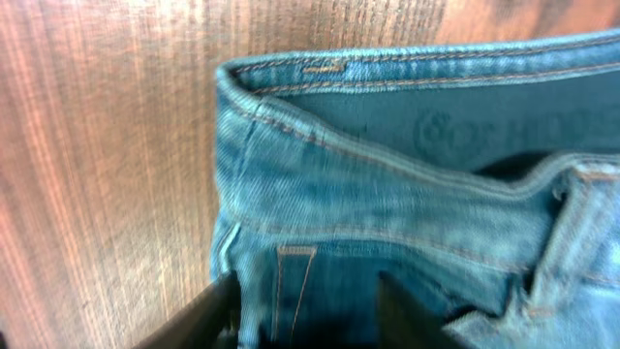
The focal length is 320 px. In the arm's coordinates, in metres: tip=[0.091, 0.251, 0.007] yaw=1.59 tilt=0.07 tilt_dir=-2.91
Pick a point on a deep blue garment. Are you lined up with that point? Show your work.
Deep blue garment: at (418, 160)
Spot straight below the gripper: (308, 257)
Gap right in the image ≈ 0.035 m
Gap up in the image ≈ 0.034 m
Image right, in the arm's axes = (cos(yaw), sin(yaw)) = (cos(1.59), sin(1.59)) = (-0.019, 1.000)
Image up, in the arm's axes = (-sin(yaw), cos(yaw)) = (-1.000, -0.019)
Move = gap right × image right + gap up × image up = 0.035 × (-0.019, 1.000) + 0.034 × (-1.000, -0.019) = (-0.035, 0.034) m
Target = tip + move = (0.091, 0.251) + (-0.035, 0.034) = (0.056, 0.285) m
Distance to move = √((-0.035)² + 0.034²) = 0.049 m
Lined up (within 0.02 m)? 0.049 ≥ 0.02, so no
